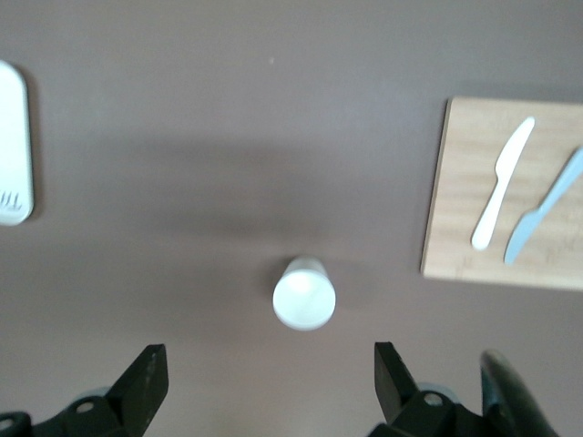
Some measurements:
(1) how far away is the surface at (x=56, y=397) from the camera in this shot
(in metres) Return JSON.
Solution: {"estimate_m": 0.587}
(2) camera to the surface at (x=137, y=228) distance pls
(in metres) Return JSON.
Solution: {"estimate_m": 0.509}
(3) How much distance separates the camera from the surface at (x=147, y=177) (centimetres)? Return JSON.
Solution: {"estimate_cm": 49.0}
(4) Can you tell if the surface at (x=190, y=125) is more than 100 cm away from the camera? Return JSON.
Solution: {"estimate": false}
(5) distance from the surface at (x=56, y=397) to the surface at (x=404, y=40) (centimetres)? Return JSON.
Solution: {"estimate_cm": 76.3}
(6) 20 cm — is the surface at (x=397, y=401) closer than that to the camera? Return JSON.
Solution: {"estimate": true}
